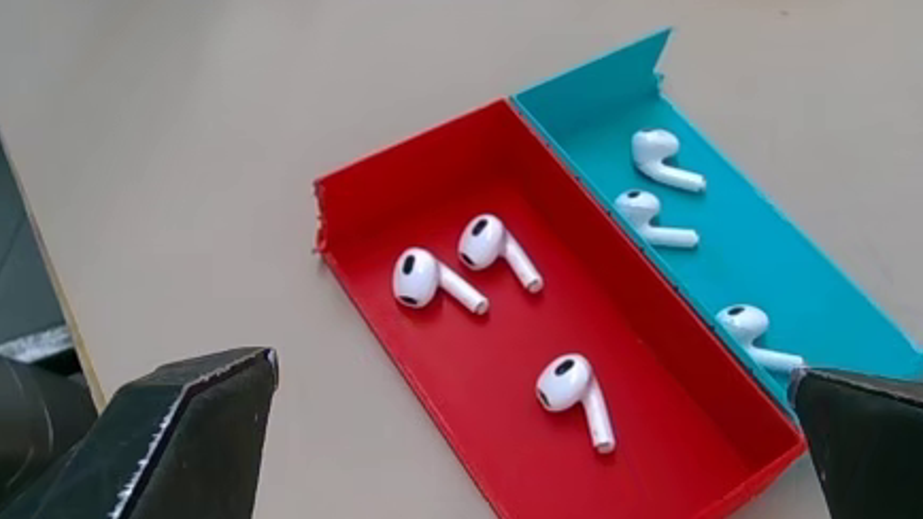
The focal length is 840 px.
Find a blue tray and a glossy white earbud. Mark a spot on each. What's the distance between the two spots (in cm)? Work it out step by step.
Blue tray: at (756, 258), depth ≈ 29.0 cm
Glossy white earbud: at (651, 145), depth ≈ 30.4 cm
Gap in the image plane ≈ 5.3 cm
Depth gap = 30.4 − 29.0 = 1.4 cm
Distance = √(gap in the image plane² + depth gap²) = √(5.3² + 1.4²) = 5.5 cm
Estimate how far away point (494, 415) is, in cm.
25.2
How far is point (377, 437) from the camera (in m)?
0.246
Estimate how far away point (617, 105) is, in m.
0.322
